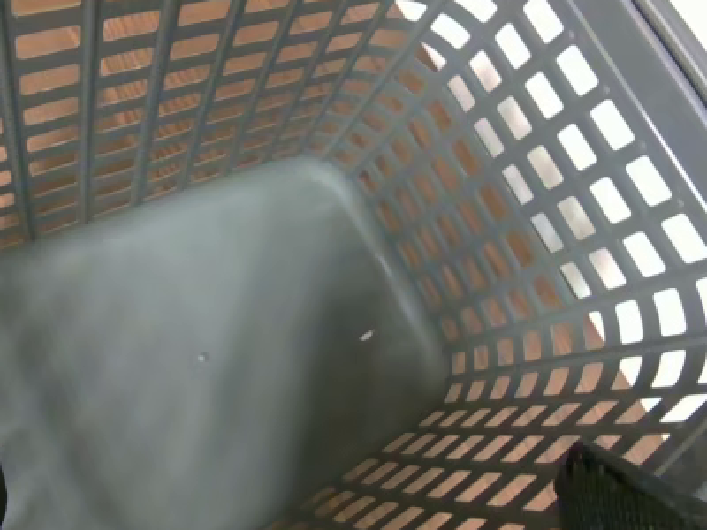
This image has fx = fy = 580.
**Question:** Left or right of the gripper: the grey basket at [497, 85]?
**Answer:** right

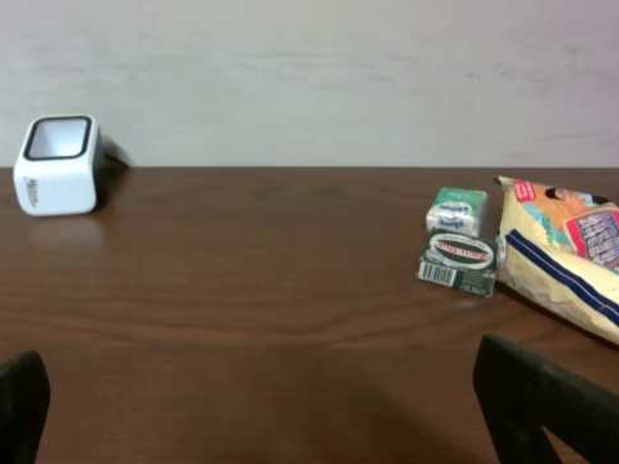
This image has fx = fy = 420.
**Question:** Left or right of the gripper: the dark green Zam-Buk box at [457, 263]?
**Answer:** right

